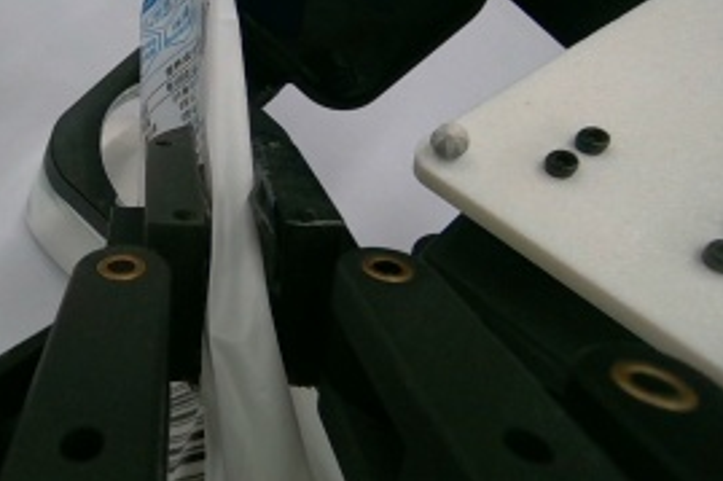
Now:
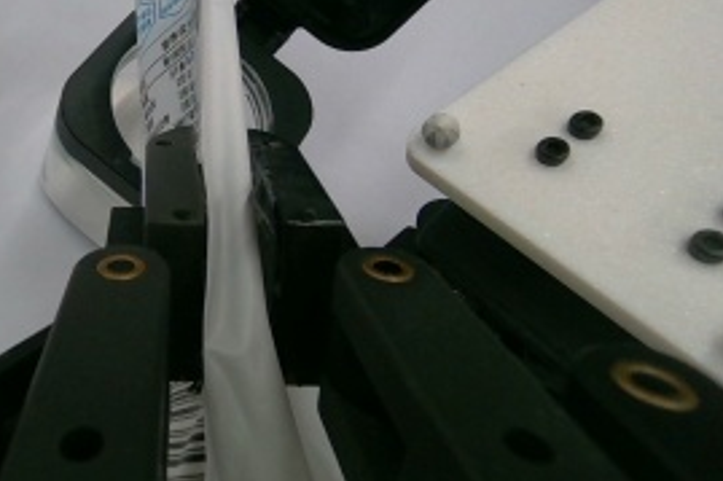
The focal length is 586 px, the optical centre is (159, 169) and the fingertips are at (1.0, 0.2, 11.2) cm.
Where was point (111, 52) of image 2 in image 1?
[105, 93]
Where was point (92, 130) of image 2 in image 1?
[79, 170]
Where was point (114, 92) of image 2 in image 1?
[104, 134]
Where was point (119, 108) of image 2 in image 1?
[109, 149]
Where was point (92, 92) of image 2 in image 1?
[83, 132]
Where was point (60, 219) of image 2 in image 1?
[42, 254]
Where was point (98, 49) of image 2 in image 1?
[92, 89]
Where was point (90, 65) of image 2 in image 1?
[82, 105]
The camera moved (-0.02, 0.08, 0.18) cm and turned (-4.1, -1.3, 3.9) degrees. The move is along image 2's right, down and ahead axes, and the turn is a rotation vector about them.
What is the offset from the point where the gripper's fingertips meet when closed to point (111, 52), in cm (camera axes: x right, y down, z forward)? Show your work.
Match in image 1: (105, 93)
Lens distortion: small
Without the rotation = (105, 93) rotated by (4.1, 1.3, -3.9) degrees = (111, 54)
Disparity in y = 54 - 52 = 2 px, too small to triangulate
Depth: about 19.3 cm
Right of the camera = (x - centre x) * depth / focal length = (111 - 159) * 19.3 / 586 = -1.6 cm
Down from the camera = (y - centre y) * depth / focal length = (52 - 169) * 19.3 / 586 = -3.9 cm
From the fingertips = (right, down, depth) - fingertips = (-1.6, -3.9, 19.3) - (1.0, 0.2, 11.2) = (-2.6, -4.1, 8.1) cm
Would the fingertips close on that exact spot? no
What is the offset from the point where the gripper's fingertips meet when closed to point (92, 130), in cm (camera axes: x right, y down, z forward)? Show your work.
Match in image 1: (79, 170)
Lens distortion: small
Without the rotation = (79, 170) rotated by (4.1, 1.3, -3.9) degrees = (91, 133)
Disparity in y = 133 - 130 = 3 px, too small to triangulate
Depth: about 18.2 cm
Right of the camera = (x - centre x) * depth / focal length = (92 - 159) * 18.2 / 586 = -2.1 cm
Down from the camera = (y - centre y) * depth / focal length = (130 - 169) * 18.2 / 586 = -1.2 cm
From the fingertips = (right, down, depth) - fingertips = (-2.1, -1.2, 18.2) - (1.0, 0.2, 11.2) = (-3.1, -1.4, 7.0) cm
Would the fingertips close on that exact spot? no
